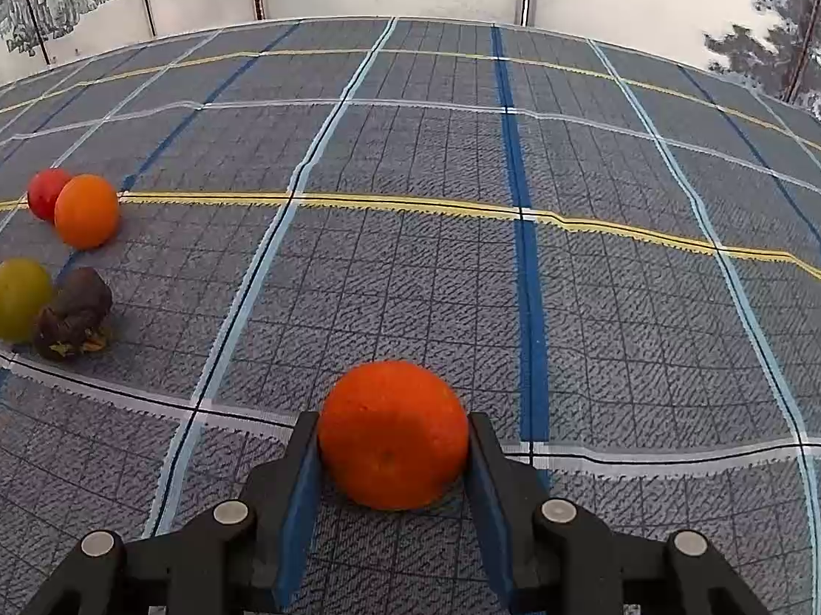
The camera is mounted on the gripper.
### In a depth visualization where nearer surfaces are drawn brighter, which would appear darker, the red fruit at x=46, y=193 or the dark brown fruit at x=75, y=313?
The red fruit

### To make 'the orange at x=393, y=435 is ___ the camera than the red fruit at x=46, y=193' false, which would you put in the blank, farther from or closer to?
Farther from

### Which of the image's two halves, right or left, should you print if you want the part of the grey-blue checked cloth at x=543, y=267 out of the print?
Left

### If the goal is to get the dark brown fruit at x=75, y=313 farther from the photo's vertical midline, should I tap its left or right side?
Right

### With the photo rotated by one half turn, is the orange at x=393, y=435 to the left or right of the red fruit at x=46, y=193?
Left

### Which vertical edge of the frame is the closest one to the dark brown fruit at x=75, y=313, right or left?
Left

